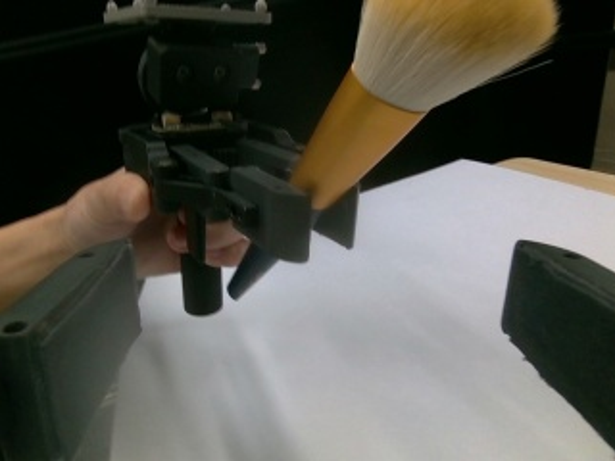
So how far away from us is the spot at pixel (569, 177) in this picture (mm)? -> Close to 553 millimeters.
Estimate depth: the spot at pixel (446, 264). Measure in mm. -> Approximately 384 millimeters.
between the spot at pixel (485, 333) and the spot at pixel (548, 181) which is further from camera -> The spot at pixel (548, 181), by depth.
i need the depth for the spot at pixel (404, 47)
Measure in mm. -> Approximately 80 millimeters.
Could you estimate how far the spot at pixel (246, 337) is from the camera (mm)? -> Close to 340 millimeters.
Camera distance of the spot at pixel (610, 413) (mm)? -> About 72 millimeters from the camera.
